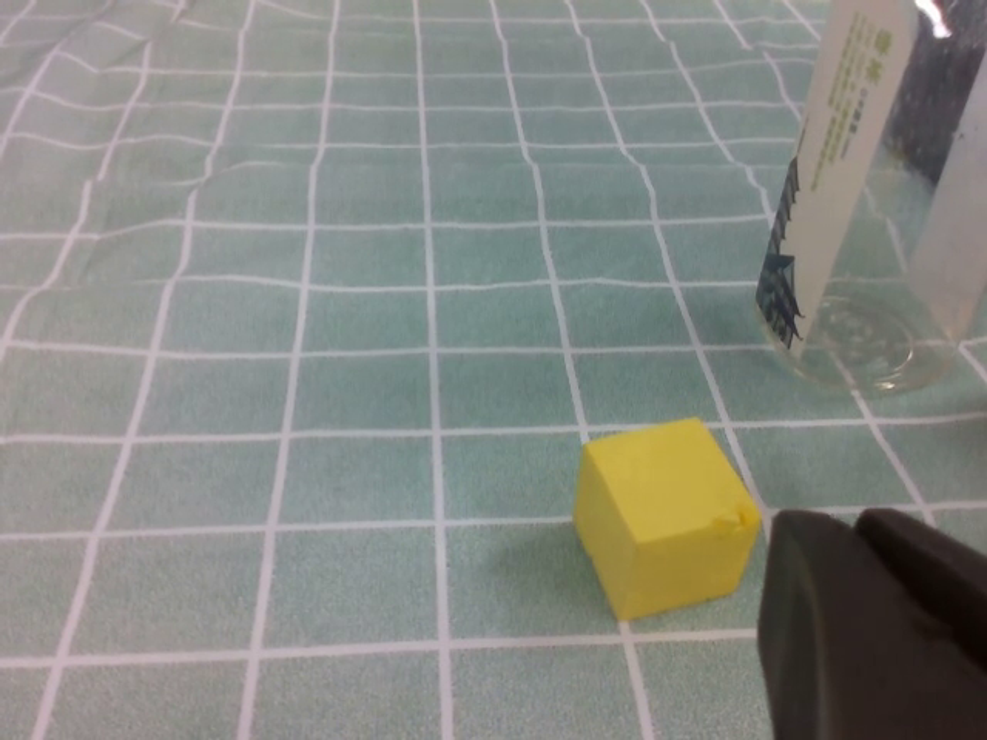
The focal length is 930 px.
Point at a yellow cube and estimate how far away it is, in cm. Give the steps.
Location: (663, 517)
Edges: (644, 429), (690, 604)
Apparent size = sqrt((690 - 644)^2 + (604 - 429)^2) = 181 px
Physical size: about 4.8 cm
Distance from the camera = focal length * physical size / apparent size = 930 * 4.8 / 181 = 24.7 cm
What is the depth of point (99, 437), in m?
0.291
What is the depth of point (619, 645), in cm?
24.2
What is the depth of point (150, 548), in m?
0.260
